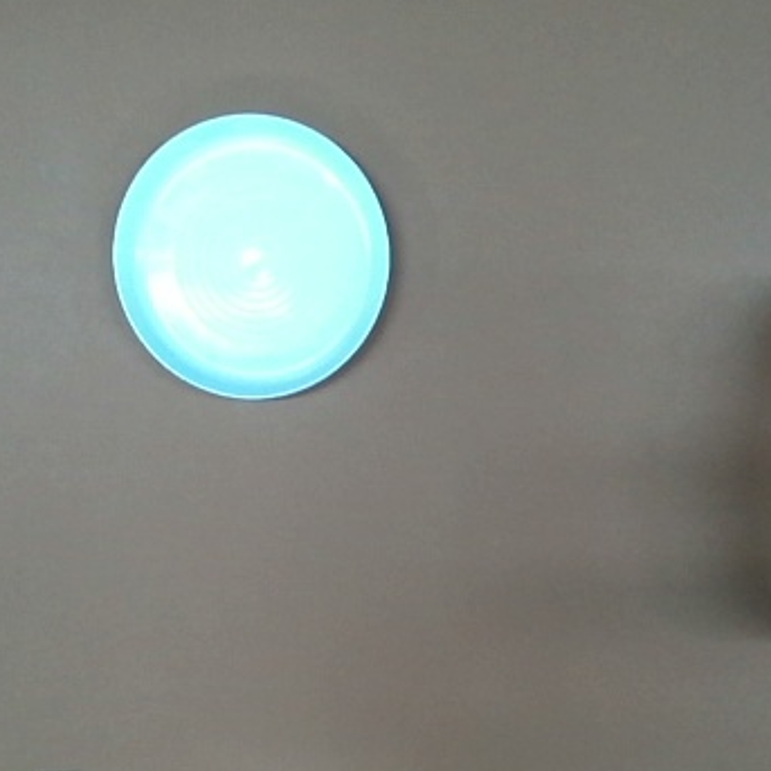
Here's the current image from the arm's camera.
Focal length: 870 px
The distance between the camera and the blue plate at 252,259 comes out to 58.8 cm.
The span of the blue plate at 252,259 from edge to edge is 18.5 cm.
